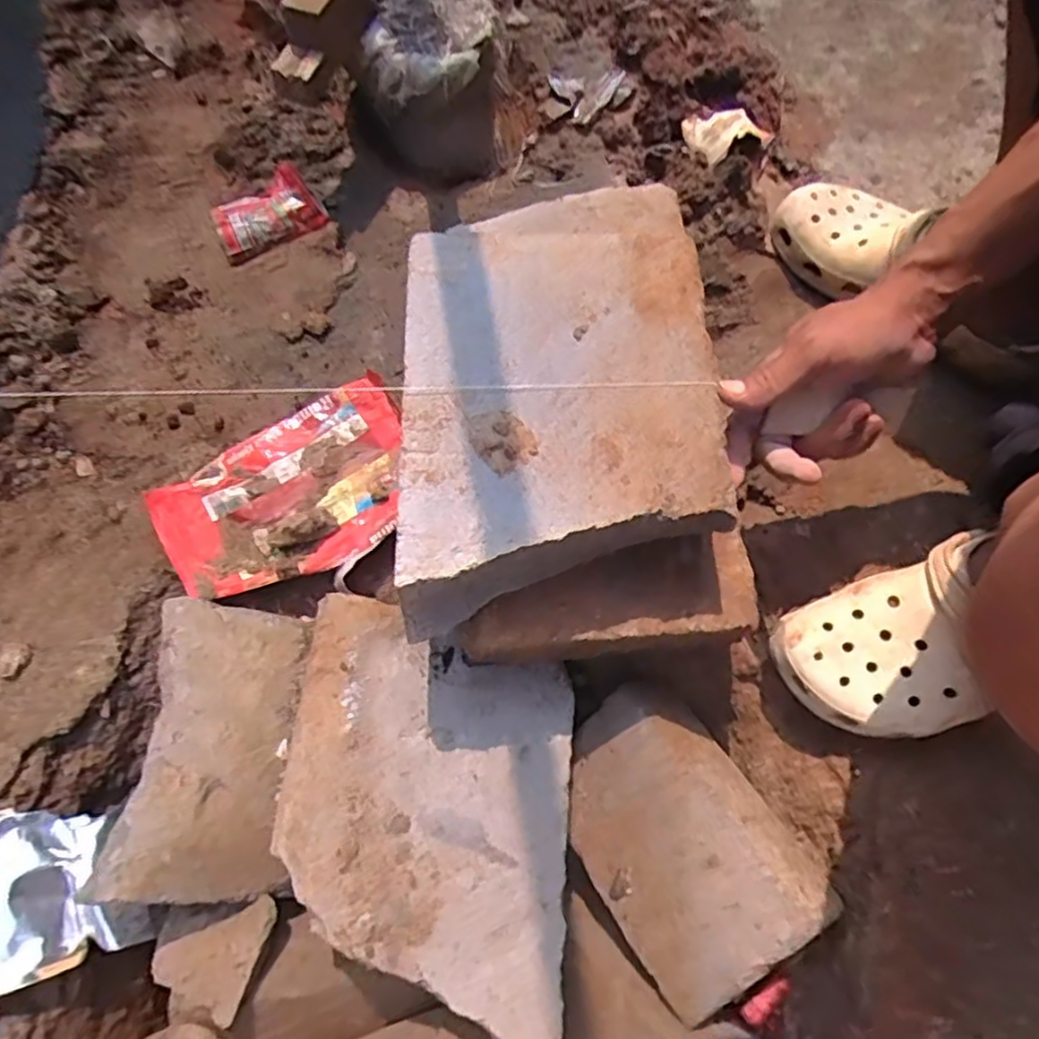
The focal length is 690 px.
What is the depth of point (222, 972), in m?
0.456
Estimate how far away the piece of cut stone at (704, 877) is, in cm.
52.3
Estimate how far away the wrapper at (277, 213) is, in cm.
66.8
